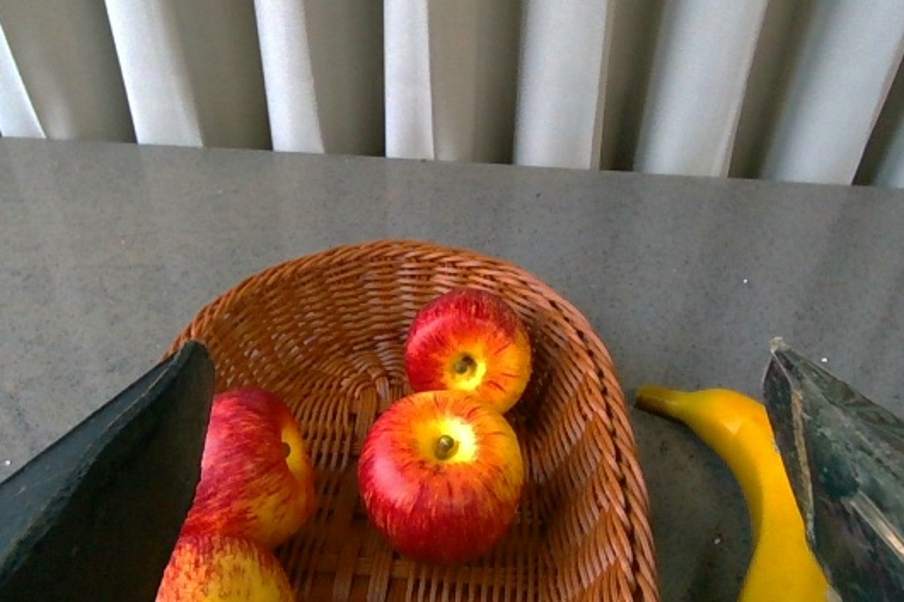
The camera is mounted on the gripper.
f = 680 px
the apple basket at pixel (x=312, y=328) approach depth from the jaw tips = 26 centimeters
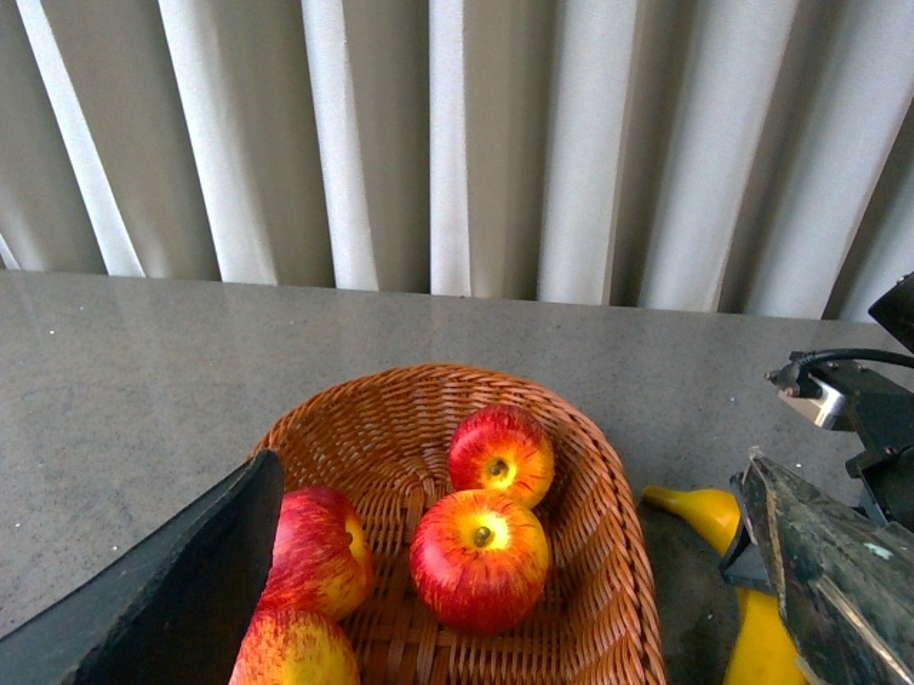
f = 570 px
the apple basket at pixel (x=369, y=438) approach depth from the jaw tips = 26 centimeters
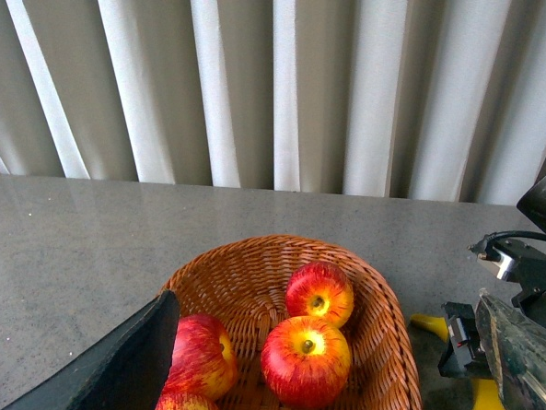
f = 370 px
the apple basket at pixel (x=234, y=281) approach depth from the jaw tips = 26 centimeters
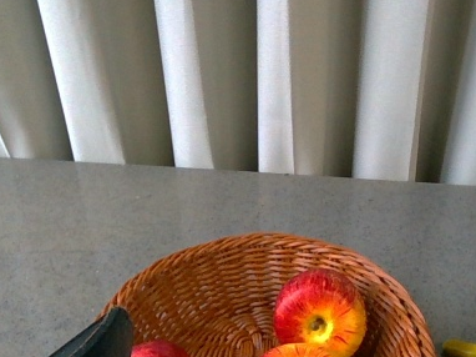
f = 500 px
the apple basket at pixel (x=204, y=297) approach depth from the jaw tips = 26 centimeters
